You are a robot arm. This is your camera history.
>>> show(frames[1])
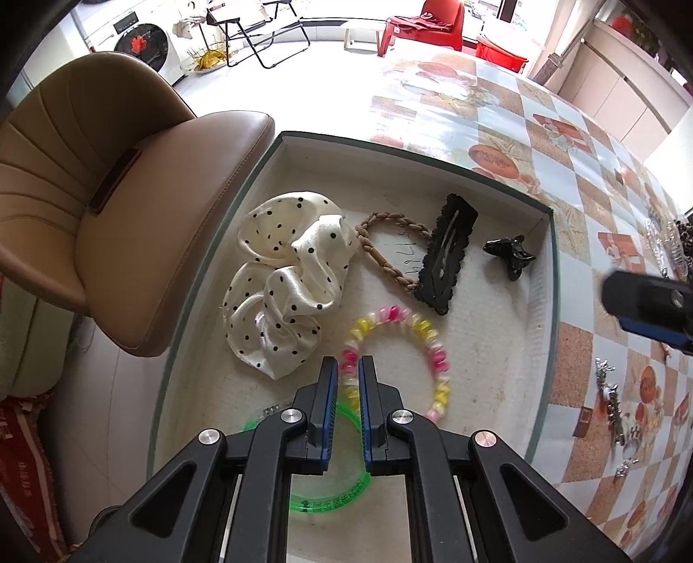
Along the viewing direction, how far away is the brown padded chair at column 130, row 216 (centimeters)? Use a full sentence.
Along the camera's viewing axis, the brown padded chair at column 130, row 216 is 33.5 cm out.
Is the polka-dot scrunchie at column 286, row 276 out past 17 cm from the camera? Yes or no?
No
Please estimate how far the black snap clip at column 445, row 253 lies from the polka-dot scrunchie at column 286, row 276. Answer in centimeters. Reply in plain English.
Straight-line distance, the black snap clip at column 445, row 253 to the polka-dot scrunchie at column 286, row 276: 9.9 cm.
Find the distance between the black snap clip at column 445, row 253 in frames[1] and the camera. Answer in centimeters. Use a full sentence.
Seen from the camera, the black snap clip at column 445, row 253 in frames[1] lies at a depth of 15.8 cm.
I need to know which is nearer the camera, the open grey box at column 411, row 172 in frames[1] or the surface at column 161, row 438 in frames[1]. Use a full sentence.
Depth-wise, of the open grey box at column 411, row 172 in frames[1] and the surface at column 161, row 438 in frames[1], the nearer is the surface at column 161, row 438 in frames[1].
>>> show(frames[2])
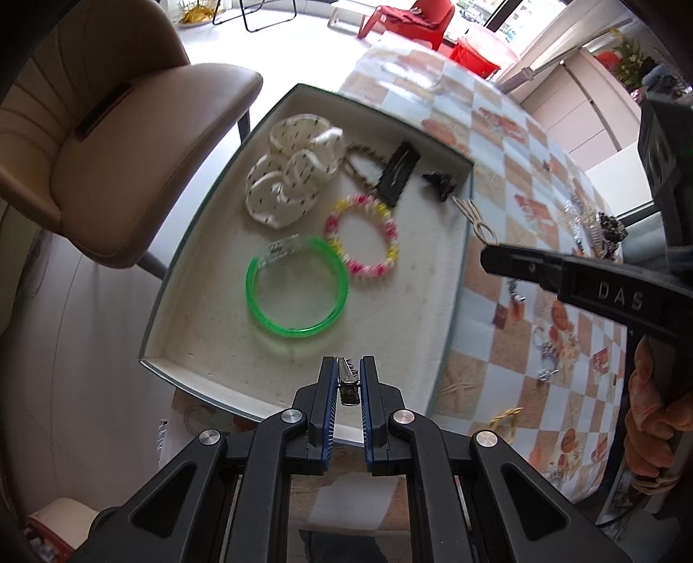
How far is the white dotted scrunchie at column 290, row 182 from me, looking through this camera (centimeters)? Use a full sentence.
The white dotted scrunchie at column 290, row 182 lies at roughly 18.2 cm from the camera.
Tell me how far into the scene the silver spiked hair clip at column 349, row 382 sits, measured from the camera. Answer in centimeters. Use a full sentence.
Relative to the camera, the silver spiked hair clip at column 349, row 382 sits at a depth of 11.2 cm.
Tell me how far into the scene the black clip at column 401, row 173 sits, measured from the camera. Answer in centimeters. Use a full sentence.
Seen from the camera, the black clip at column 401, row 173 lies at a depth of 23.9 cm.
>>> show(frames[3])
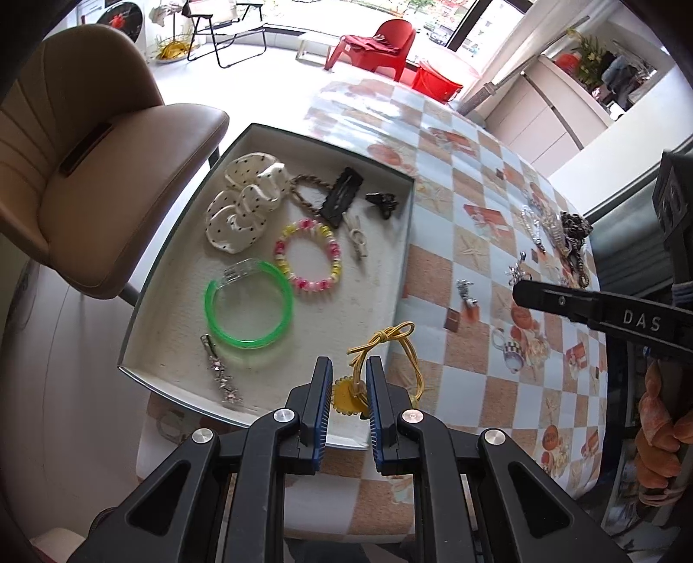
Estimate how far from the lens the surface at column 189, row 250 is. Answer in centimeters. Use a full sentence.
The range from the camera to the surface at column 189, row 250 is 21.7 cm.
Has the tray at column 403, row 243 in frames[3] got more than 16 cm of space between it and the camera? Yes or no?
Yes
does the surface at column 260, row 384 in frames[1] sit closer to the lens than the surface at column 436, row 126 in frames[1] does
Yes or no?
Yes
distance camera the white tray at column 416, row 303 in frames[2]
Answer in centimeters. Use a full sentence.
From where the picture was taken, the white tray at column 416, row 303 in frames[2] is about 22.7 cm away.
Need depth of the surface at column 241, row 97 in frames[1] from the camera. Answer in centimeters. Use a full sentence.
Measured from the camera, the surface at column 241, row 97 in frames[1] is 106.5 cm away.
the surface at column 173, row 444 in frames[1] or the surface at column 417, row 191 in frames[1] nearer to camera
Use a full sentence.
Of the surface at column 173, row 444 in frames[1] and the surface at column 417, row 191 in frames[1], the camera is closer to the surface at column 173, row 444 in frames[1].
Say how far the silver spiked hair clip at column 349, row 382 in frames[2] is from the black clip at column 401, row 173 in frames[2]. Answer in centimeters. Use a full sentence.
Taking depth into account, the silver spiked hair clip at column 349, row 382 in frames[2] and the black clip at column 401, row 173 in frames[2] are 20.8 cm apart.
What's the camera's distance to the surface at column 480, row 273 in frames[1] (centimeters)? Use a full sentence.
The surface at column 480, row 273 in frames[1] has a depth from the camera of 16.5 cm.
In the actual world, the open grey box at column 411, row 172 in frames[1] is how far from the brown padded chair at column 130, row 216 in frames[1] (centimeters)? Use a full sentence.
The distance from the open grey box at column 411, row 172 in frames[1] to the brown padded chair at column 130, row 216 in frames[1] is 46.2 cm.
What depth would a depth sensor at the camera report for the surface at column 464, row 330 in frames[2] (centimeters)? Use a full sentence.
The photo places the surface at column 464, row 330 in frames[2] at a depth of 24.0 cm.
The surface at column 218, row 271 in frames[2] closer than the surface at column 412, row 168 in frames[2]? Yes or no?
Yes
